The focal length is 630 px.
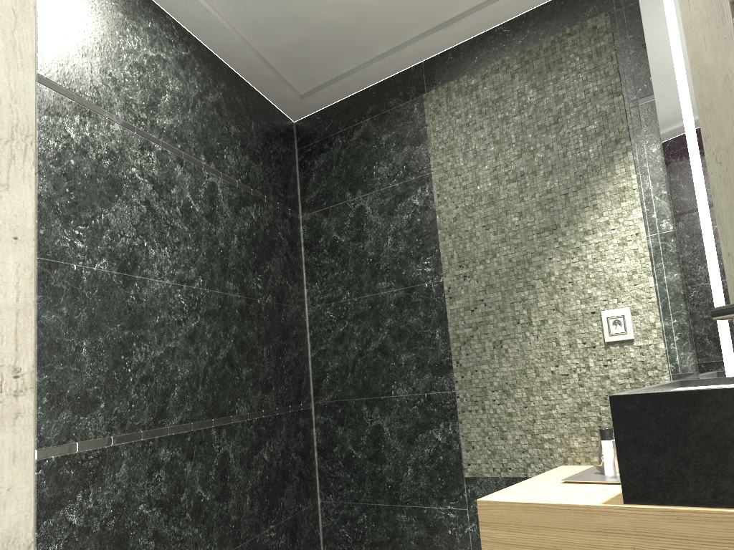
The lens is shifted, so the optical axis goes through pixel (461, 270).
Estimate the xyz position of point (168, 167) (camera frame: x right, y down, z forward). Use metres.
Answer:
(-1.18, -0.42, 2.53)

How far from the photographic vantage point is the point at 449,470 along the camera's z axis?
3024mm

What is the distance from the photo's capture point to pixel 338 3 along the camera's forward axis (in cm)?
278

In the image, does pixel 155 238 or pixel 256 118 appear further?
pixel 256 118

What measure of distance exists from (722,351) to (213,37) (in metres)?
2.58

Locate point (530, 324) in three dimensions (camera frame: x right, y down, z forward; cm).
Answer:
(31, 24, 282)

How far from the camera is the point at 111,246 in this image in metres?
2.15

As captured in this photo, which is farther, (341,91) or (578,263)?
(341,91)

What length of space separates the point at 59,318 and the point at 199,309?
0.74m

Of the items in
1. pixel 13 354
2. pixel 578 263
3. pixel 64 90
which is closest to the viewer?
pixel 13 354

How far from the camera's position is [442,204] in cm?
316

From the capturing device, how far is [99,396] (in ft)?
6.59

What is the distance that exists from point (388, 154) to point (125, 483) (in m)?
2.02

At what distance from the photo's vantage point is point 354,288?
3.49 m

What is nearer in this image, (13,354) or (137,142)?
(13,354)

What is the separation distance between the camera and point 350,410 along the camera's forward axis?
3445 mm

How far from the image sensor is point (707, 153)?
1.16 metres

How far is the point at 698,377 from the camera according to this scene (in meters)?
2.37

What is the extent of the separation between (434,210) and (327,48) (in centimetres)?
97

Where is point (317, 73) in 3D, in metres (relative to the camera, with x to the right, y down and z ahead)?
(-0.77, -1.06, 3.38)

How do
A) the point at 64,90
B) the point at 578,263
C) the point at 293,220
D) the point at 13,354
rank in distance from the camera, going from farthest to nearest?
the point at 293,220
the point at 578,263
the point at 64,90
the point at 13,354

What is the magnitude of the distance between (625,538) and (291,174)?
2786 millimetres

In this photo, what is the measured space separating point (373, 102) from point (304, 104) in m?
0.47
